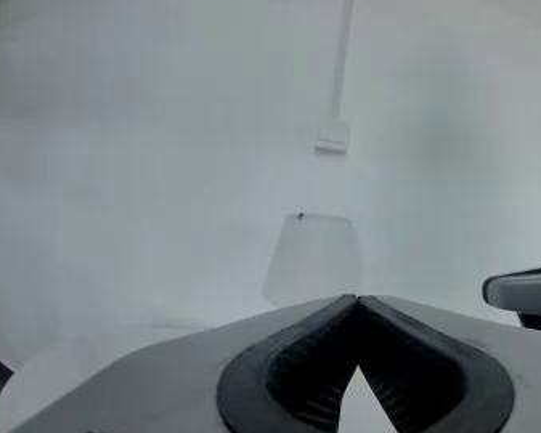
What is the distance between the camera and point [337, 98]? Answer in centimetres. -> 62.1 centimetres
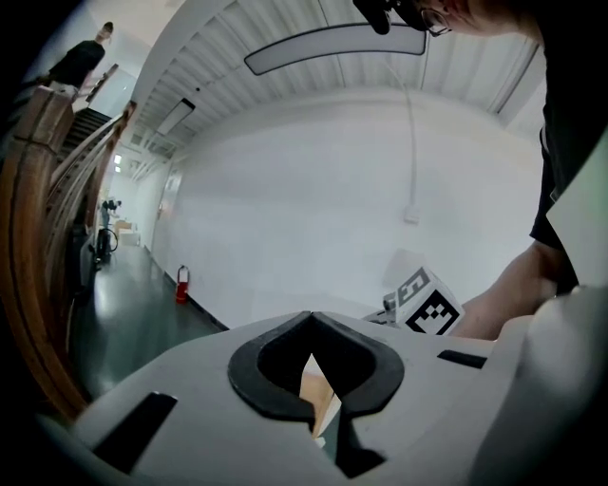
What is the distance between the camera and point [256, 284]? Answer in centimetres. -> 106.0 centimetres
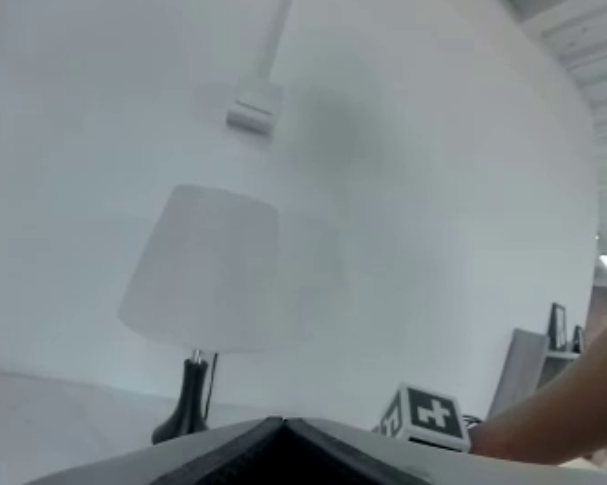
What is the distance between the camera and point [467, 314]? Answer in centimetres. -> 72.9 centimetres
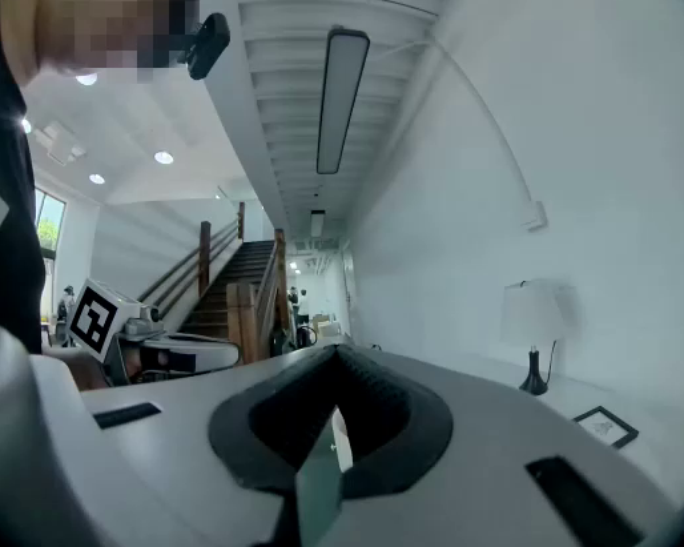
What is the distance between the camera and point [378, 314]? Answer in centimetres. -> 245.8 centimetres
